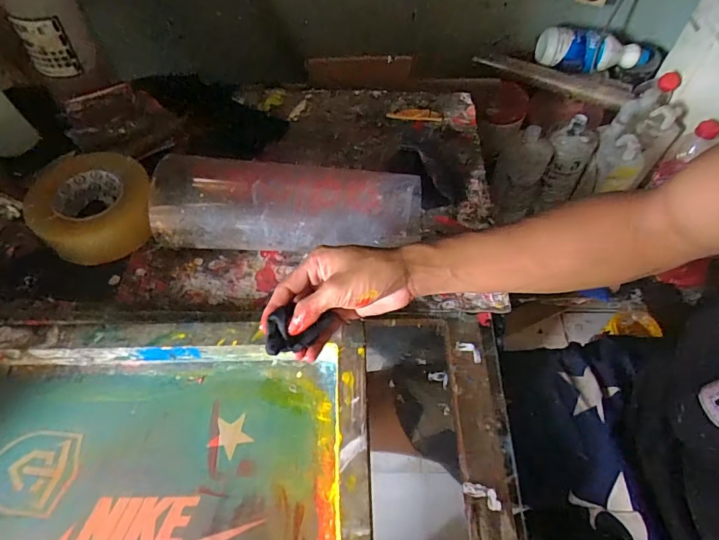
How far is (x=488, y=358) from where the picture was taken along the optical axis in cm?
47.7

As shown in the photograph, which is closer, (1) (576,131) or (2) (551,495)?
(2) (551,495)

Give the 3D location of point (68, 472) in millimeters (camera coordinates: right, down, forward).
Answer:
(-272, 189, 418)

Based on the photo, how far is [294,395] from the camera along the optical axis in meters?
0.46

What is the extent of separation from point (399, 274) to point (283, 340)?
0.11 metres

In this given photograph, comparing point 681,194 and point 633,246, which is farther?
point 633,246

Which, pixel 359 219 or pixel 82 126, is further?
pixel 82 126

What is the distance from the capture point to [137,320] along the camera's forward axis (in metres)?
0.51

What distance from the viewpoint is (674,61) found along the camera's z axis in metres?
0.81

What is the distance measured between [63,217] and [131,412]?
24.6 cm

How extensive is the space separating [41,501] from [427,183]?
52.2cm

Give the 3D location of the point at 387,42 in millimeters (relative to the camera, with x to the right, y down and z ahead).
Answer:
(66, -540, 1061)

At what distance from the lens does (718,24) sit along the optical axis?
69.7cm

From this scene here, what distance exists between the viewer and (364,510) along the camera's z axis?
1.194ft

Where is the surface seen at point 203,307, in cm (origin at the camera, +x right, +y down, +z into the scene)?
(-17.9, 4.3, 51.3)

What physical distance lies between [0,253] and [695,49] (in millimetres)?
1063

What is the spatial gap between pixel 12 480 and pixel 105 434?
8.5cm

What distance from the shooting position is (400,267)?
14.95 inches

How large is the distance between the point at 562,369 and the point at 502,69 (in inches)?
25.04

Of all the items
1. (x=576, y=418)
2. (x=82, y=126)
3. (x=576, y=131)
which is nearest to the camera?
(x=576, y=418)

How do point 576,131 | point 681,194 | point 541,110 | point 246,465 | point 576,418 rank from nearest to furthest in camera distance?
point 681,194
point 246,465
point 576,418
point 576,131
point 541,110

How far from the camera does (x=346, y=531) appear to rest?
0.36 m

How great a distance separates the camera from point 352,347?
1.448 feet
